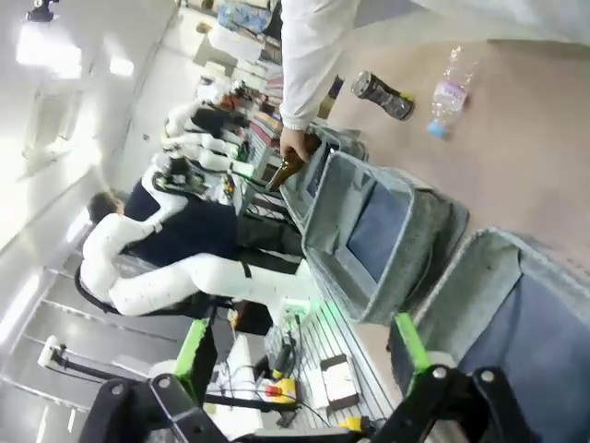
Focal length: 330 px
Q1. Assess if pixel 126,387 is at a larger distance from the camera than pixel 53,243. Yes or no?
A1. no

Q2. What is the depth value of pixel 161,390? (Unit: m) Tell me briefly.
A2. The distance between the lens and pixel 161,390 is 0.09m.

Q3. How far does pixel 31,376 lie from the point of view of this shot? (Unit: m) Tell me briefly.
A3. Looking through the camera, pixel 31,376 is about 2.58m away.

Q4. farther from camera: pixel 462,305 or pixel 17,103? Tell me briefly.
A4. Out of pixel 462,305 and pixel 17,103, the one further from the camera is pixel 17,103.

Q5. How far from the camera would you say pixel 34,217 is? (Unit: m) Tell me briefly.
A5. Pixel 34,217 has a depth from the camera of 3.20m.

